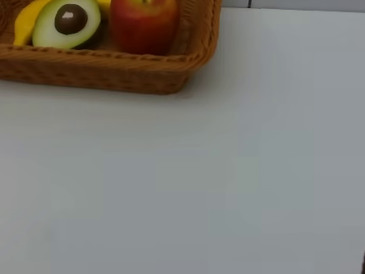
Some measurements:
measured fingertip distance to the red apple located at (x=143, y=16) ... 17.6 inches
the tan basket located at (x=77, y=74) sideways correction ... left by 3.0 inches
